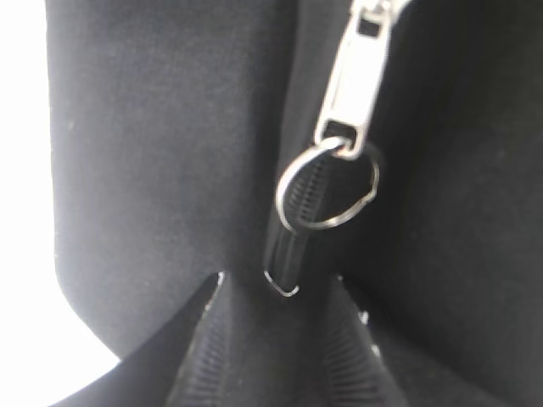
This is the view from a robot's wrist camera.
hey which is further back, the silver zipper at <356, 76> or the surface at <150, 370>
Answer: the silver zipper at <356, 76>
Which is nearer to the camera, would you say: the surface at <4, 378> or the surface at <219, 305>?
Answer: the surface at <219, 305>
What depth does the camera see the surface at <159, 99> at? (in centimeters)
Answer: 12cm
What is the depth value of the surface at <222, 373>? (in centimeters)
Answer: 11cm
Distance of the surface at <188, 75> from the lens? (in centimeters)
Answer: 12cm
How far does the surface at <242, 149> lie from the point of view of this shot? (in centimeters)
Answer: 12cm
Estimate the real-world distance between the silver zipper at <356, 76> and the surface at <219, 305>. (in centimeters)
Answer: 6cm
